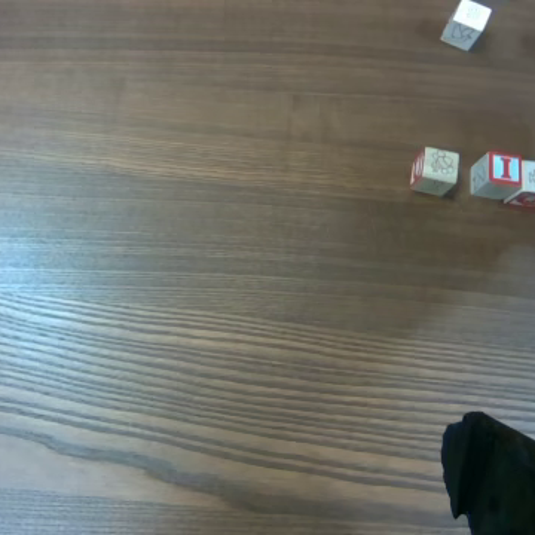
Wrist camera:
Given the gripper's current pointing direction, how far ahead of the fingertips is the pale cube located at (434, 179)? Roughly 331 mm.
how far is the pale cube located at (434, 179) off the gripper centerline, left or right? 178 mm to the right.
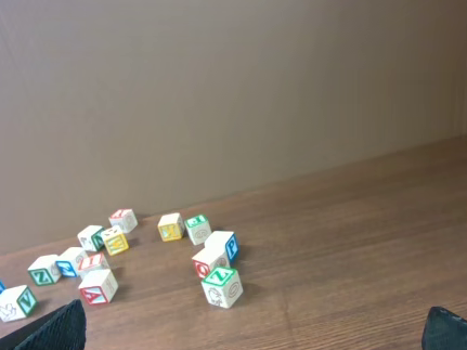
Given the gripper's current pointing direction, how far ahead of the fingertips is the pale cube located at (222, 287)? Roughly 224 mm.
how far is the pale cube located at (222, 287) off the gripper centerline, left or right? 35 mm to the left.
